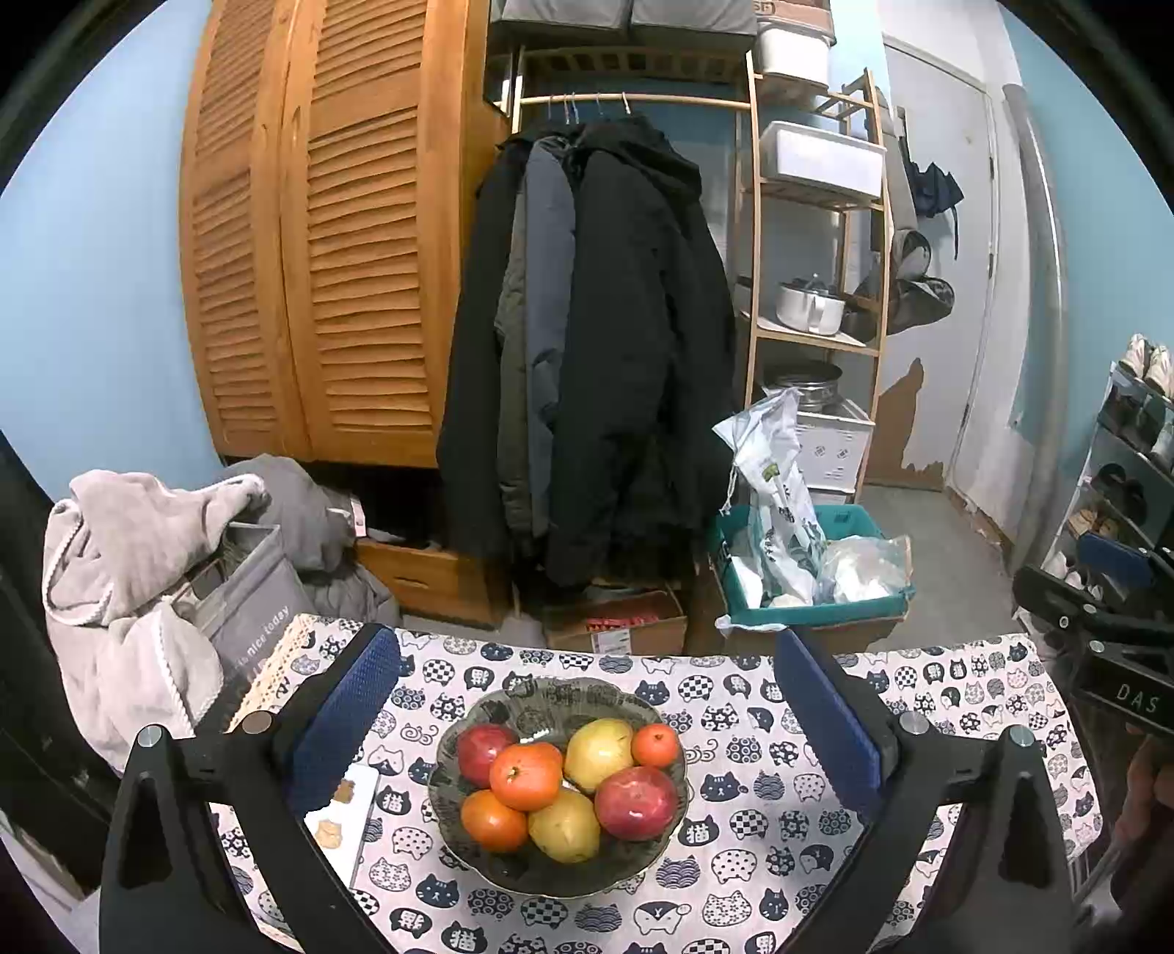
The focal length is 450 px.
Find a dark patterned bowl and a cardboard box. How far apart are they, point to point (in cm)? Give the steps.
Dark patterned bowl: pixel (544, 710), depth ≈ 46.8 cm
Cardboard box: pixel (585, 627), depth ≈ 90.5 cm
Difference in the image plane ≈ 5.6 cm
Depth difference = 90.5 − 46.8 = 43.7 cm
Straight-line distance = √(difference in the image plane² + depth difference²) = √(5.6² + 43.7²) = 44.1 cm
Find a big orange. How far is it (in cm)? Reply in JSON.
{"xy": [527, 773], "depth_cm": 31.6}
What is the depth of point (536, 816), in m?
0.322
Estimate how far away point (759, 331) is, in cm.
77.3
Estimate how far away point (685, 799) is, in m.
0.326
